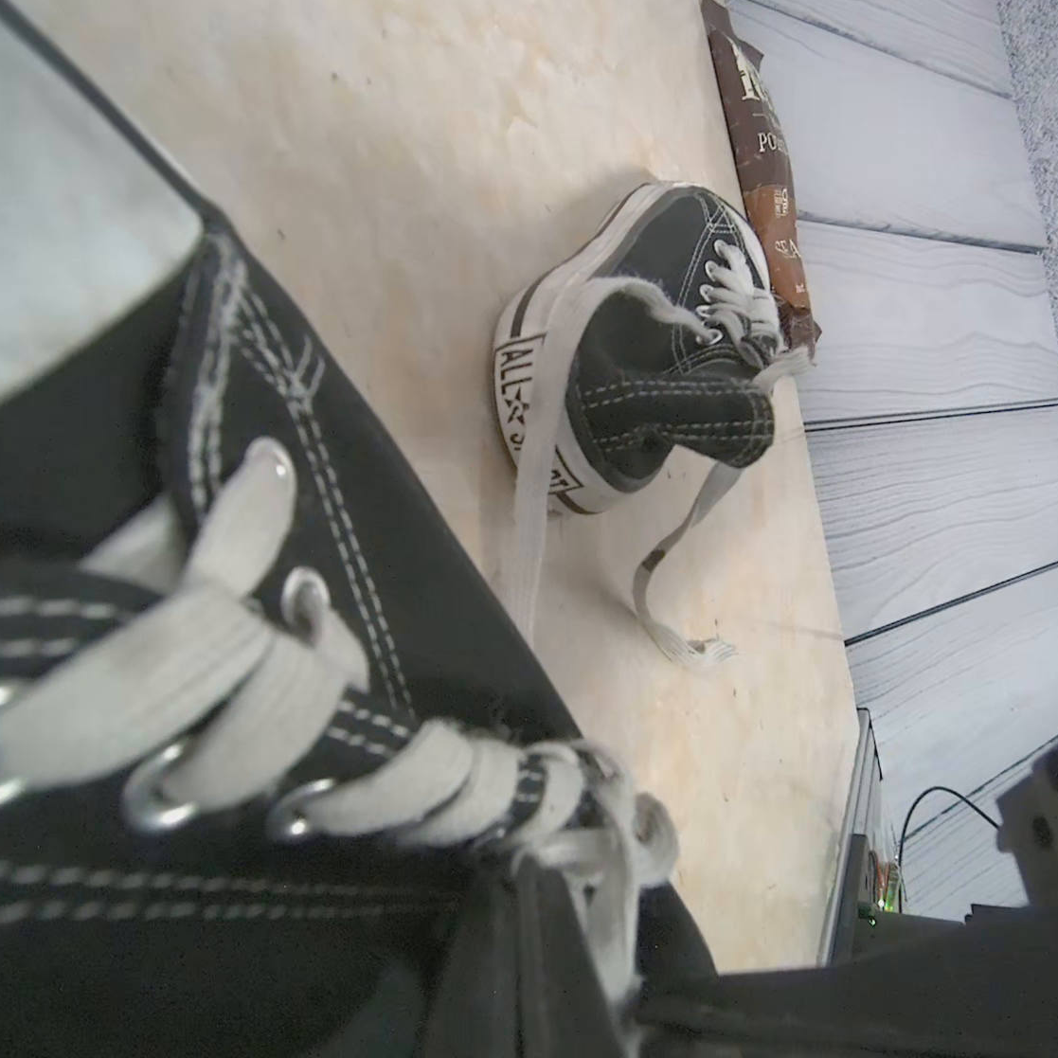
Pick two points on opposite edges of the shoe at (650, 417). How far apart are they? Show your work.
Actual size ≈ 7.0 cm
Edges: (494, 392), (773, 438)
Apparent size = √((773 − 494)² + (438 − 392)²) = 283 px
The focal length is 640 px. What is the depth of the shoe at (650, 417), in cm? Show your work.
Distance from the camera = focal length × actual size / apparent size = 640 × 7.0 / 283 = 15.8 cm
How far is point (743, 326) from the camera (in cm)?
23.1
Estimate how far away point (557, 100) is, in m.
0.24
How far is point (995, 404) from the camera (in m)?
0.59
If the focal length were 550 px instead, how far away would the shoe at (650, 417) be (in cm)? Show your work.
Distance from the camera = focal length × actual size / apparent size = 550 × 7.0 / 283 = 13.6 cm
